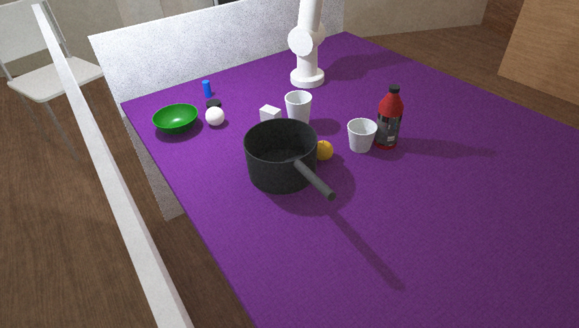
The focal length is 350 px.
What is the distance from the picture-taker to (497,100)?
4.098ft

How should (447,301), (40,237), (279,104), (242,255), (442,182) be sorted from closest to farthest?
1. (447,301)
2. (242,255)
3. (442,182)
4. (279,104)
5. (40,237)

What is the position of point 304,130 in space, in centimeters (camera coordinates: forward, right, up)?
(100.5, 4.4, 9.7)

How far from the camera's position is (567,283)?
71.8 centimetres

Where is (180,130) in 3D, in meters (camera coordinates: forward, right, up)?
(1.132, -0.351, 0.107)

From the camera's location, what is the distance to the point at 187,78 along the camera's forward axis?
58.55 inches

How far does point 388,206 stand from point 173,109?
793 mm

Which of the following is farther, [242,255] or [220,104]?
[220,104]

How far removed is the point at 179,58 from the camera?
4.666 ft

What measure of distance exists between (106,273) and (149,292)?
1.527 metres

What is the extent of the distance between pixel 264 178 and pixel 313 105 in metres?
0.463

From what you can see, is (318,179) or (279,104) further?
(279,104)

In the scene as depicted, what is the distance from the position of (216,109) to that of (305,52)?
39.0 cm

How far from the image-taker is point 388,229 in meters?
0.840

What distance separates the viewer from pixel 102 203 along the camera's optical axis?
195.6 cm

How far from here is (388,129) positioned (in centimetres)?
101.7

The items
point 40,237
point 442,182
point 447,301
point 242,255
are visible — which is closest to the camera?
point 447,301

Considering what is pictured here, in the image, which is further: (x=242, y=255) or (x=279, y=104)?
(x=279, y=104)

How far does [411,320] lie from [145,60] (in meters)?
1.250

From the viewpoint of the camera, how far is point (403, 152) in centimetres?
105.5

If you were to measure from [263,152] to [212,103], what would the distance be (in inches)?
13.93

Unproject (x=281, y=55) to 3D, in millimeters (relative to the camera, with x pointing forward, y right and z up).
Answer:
(1617, -36, 501)

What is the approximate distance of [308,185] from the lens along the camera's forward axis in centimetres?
96.4
